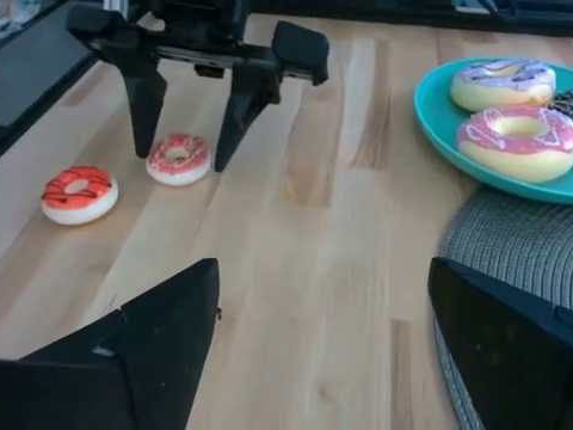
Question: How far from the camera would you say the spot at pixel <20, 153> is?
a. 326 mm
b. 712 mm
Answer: a

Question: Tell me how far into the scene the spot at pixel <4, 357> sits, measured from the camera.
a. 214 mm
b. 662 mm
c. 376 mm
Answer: a

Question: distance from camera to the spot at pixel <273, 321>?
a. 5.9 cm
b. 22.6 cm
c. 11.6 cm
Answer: b

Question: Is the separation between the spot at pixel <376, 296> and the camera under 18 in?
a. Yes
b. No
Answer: a

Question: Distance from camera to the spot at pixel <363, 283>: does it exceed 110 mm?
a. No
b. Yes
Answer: b

